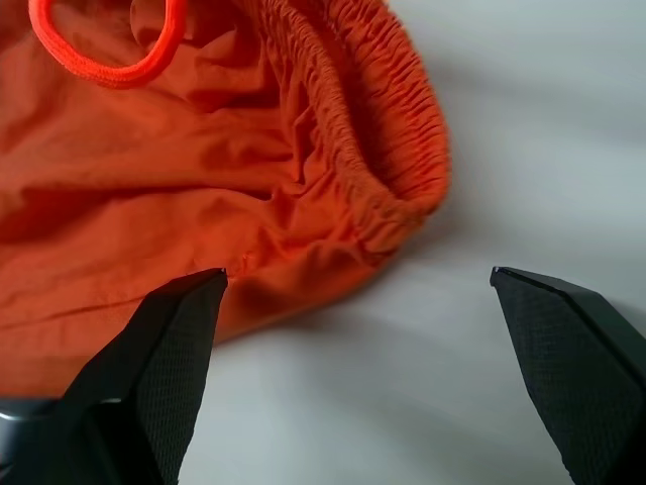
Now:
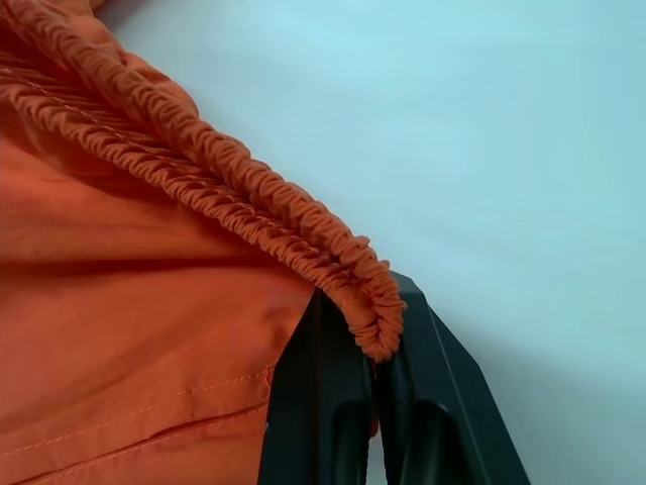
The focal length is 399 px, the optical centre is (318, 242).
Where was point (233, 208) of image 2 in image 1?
moved
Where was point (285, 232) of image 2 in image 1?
moved
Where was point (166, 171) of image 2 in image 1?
moved
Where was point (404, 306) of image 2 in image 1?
on the gripper
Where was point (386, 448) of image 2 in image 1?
on the gripper
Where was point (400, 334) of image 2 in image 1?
on the gripper
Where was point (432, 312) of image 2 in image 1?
on the gripper
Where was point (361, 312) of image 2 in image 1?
moved
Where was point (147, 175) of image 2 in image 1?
moved
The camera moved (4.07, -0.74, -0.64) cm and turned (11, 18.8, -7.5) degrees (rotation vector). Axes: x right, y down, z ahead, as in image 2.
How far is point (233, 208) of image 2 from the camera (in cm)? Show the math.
Same point in image 1: it moved, so can't triangulate
Depth: about 7.2 cm
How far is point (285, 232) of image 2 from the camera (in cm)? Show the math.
Same point in image 1: it moved, so can't triangulate
Depth: about 7.0 cm
